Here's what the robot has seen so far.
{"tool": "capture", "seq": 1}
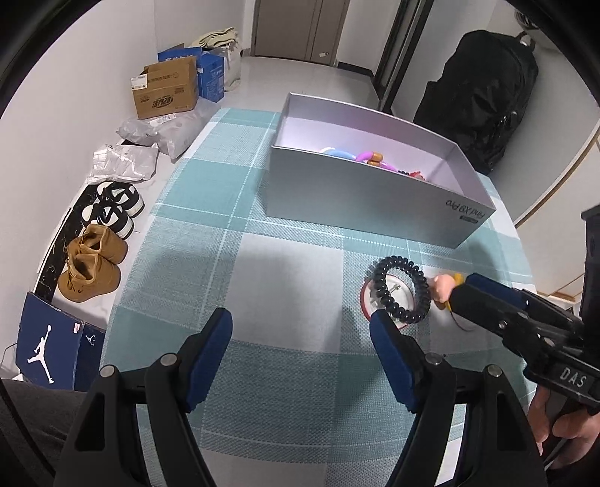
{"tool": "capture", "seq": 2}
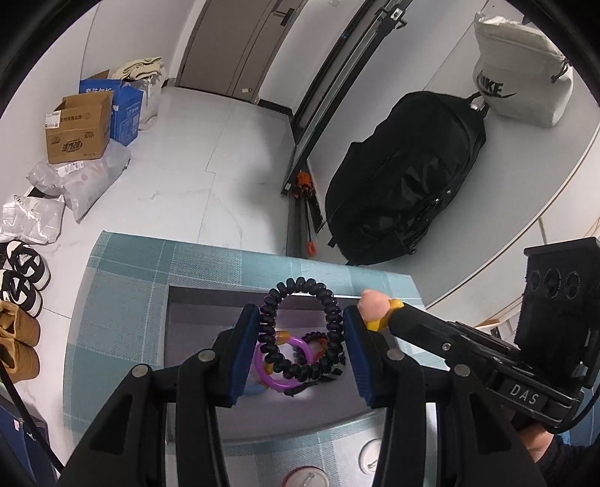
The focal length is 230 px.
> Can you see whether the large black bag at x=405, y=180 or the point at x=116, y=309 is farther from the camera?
the large black bag at x=405, y=180
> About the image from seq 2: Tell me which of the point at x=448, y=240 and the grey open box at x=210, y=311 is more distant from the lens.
the point at x=448, y=240
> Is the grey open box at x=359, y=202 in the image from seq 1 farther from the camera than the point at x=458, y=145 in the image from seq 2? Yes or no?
no
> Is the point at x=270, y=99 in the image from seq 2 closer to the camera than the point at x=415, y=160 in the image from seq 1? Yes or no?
no
